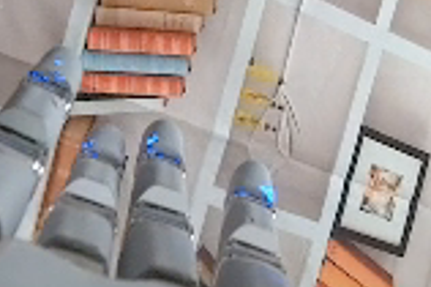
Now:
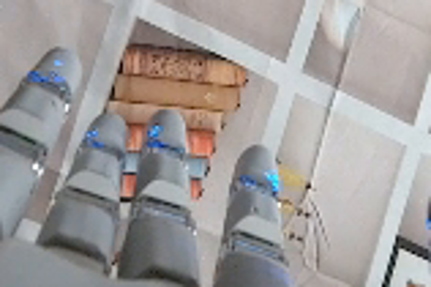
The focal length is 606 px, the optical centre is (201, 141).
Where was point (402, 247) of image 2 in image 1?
[366, 135]
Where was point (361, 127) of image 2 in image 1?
[327, 26]
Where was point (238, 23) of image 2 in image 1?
out of view
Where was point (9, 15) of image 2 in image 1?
out of view
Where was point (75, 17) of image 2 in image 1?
out of view
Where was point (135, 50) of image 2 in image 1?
out of view
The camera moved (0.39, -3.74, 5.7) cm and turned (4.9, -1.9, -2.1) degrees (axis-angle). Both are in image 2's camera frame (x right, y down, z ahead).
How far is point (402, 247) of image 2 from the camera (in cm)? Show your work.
In image 1: (366, 135)
Lens distortion: small, but non-square pixels can throw off triangulation
Estimated depth ≈ 57.7 cm
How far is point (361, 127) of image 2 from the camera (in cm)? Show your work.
In image 1: (327, 26)
Lens distortion: small, but non-square pixels can throw off triangulation
Estimated depth ≈ 56.2 cm
